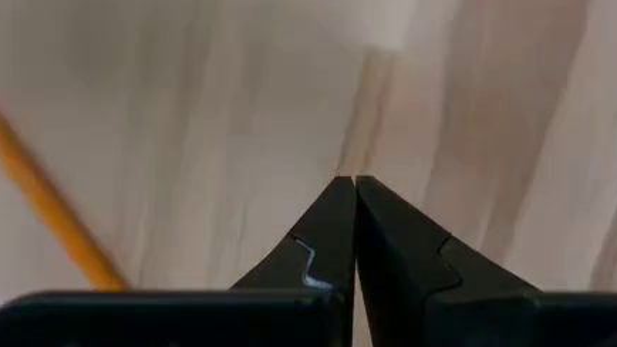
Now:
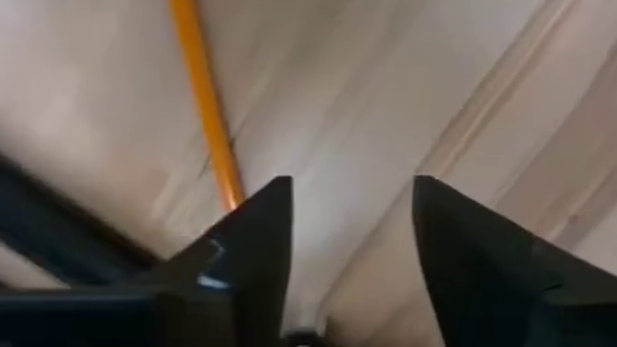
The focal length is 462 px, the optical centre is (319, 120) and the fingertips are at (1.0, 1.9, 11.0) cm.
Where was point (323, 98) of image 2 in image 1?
[203, 222]
